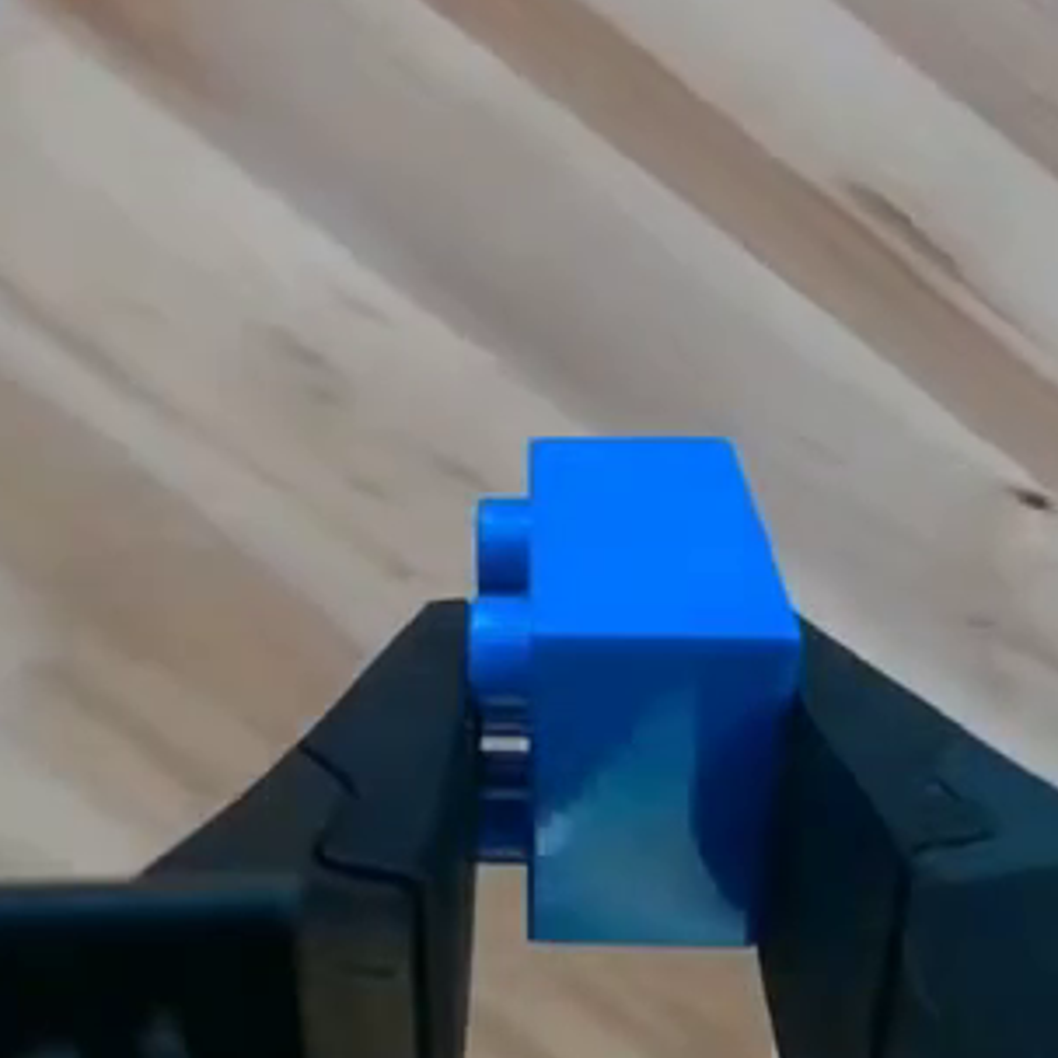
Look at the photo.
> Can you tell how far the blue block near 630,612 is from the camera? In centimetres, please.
about 8.4 cm
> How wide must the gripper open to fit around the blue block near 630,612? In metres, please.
about 0.023 m
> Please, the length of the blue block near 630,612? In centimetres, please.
about 4.5 cm
